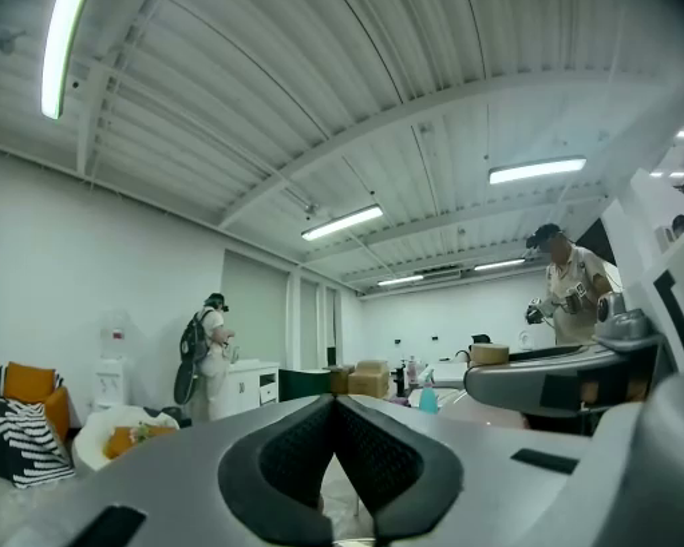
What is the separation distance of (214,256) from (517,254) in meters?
6.078

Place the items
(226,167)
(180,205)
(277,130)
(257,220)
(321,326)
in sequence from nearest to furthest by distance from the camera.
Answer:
1. (277,130)
2. (226,167)
3. (180,205)
4. (257,220)
5. (321,326)

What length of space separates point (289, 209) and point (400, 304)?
370.9cm

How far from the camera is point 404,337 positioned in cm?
484.7

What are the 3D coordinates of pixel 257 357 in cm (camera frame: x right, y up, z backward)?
(-138.8, -137.7, -297.6)

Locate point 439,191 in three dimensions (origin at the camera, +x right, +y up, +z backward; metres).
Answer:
(1.274, 1.083, -2.456)

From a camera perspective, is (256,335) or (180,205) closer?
(180,205)

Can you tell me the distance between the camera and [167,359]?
1746mm

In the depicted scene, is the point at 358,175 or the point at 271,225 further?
the point at 271,225

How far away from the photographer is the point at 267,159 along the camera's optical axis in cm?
188.3

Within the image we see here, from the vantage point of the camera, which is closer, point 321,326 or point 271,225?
point 271,225

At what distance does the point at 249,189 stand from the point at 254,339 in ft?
7.475

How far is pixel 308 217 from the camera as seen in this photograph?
291.8 centimetres

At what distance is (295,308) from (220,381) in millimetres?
2250

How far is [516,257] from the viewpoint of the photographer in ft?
13.034

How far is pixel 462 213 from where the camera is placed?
277.4 centimetres

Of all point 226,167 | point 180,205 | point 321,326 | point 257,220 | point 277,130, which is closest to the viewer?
point 277,130

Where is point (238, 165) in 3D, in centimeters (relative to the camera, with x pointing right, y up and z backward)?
(-106.9, 117.2, -188.0)

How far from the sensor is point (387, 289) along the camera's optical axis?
5.137m

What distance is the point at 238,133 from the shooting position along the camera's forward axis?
5.018 feet

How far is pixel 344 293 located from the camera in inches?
196.10

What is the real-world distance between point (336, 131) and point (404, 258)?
3.307 metres

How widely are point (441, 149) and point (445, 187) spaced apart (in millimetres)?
662
